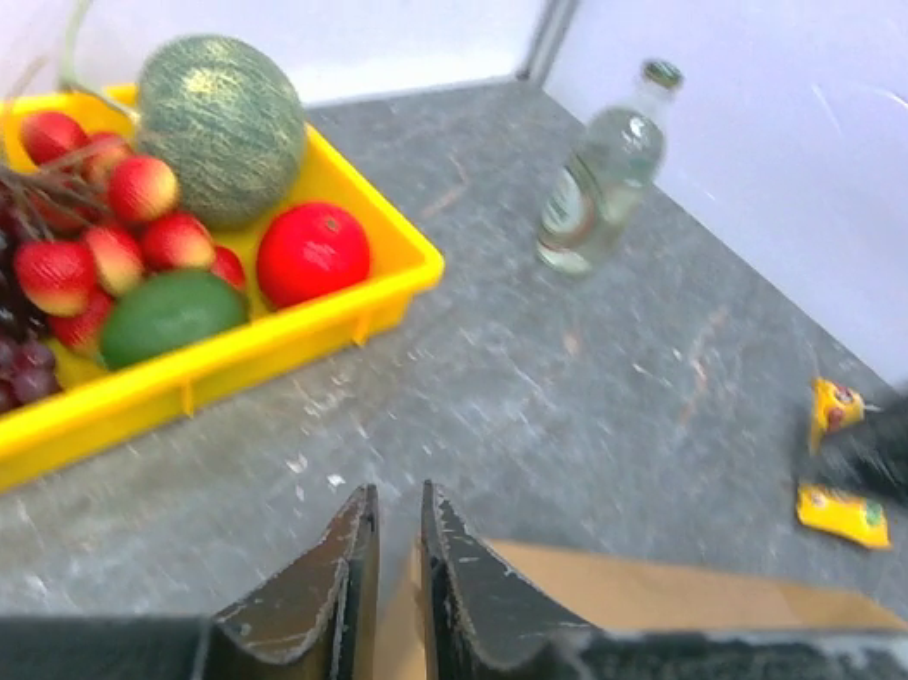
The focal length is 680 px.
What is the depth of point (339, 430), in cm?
42.0
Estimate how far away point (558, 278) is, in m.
0.569
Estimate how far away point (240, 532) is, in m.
0.364
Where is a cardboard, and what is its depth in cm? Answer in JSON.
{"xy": [617, 594], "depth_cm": 29.0}
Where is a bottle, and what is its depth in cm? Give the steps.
Location: (610, 173)
Edges: (554, 268), (671, 66)
Apparent span = √((671 − 554)² + (268 − 66)²) = 233 px
Actual span ≈ 16.8 cm
Distance from the camera = focal length × actual span / apparent span = 680 × 16.8 / 233 = 49.0 cm
